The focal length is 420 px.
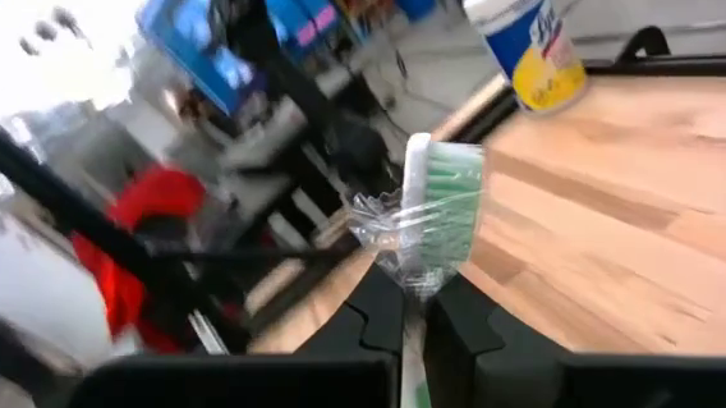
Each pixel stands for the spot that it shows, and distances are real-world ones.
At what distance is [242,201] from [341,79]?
46.3 centimetres

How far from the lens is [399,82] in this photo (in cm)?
457.3

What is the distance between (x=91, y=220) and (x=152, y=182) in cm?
111.6

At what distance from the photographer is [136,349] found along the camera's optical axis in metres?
1.313

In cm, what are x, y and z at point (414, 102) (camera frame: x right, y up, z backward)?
(48.1, 94.0, -385.2)

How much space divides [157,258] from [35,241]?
13.929 ft

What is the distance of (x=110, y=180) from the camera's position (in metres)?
4.667

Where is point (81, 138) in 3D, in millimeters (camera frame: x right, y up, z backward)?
(-3038, 704, -4483)

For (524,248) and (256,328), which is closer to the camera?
(524,248)

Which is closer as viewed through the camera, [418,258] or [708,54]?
[418,258]

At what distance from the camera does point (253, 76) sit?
1.317m

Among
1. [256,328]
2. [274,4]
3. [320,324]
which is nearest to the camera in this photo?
[320,324]

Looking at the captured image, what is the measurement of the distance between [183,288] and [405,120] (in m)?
3.190

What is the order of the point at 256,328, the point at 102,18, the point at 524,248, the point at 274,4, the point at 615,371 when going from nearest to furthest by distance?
1. the point at 615,371
2. the point at 524,248
3. the point at 256,328
4. the point at 274,4
5. the point at 102,18

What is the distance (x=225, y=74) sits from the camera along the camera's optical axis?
1.361 m

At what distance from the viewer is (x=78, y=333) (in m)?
3.988

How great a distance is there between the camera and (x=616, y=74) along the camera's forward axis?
0.609 m

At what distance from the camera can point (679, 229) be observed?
1.226 feet

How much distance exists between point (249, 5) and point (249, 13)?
0.010 m

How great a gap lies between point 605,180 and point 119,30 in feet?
16.725

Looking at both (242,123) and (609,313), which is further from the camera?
(242,123)

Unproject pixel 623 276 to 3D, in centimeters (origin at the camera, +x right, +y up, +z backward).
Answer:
(23.9, -6.7, -37.7)

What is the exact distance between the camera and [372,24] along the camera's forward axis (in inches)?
247.57
